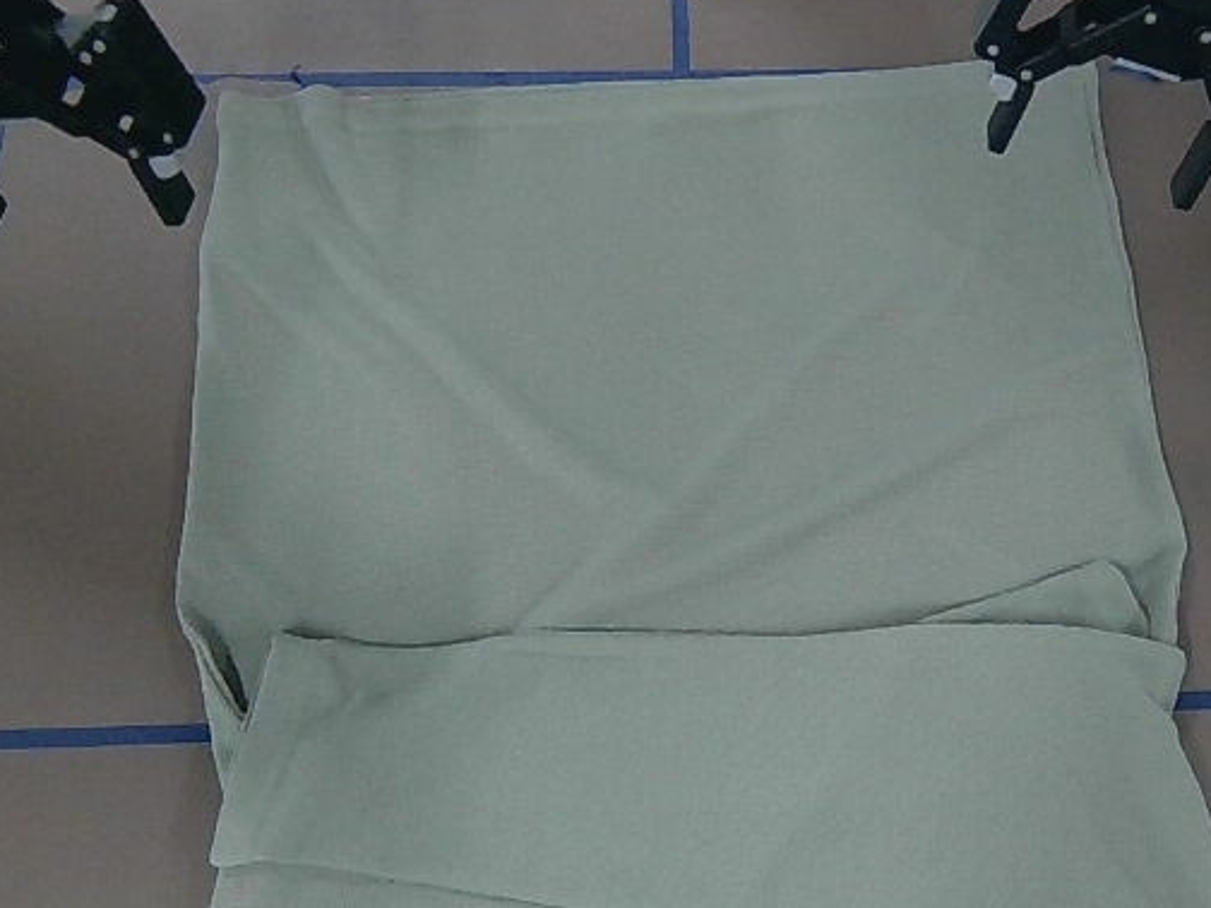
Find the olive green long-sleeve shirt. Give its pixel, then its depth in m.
(714, 837), 0.800 m
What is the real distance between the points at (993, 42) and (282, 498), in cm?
43.6
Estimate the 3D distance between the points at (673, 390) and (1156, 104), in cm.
35.2
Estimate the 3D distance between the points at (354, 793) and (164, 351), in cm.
28.5
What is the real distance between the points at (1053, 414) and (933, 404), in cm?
6.6
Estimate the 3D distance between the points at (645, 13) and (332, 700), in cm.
46.7
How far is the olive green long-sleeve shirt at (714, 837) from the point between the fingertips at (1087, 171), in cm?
36.0
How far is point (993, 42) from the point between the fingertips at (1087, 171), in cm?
8.8
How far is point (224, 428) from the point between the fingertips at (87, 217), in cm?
17.3
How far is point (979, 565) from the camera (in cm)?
87.5
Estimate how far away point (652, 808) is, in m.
0.81
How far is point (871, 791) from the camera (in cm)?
80.8
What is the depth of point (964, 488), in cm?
88.7
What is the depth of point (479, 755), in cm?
80.8
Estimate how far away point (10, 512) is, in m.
0.86
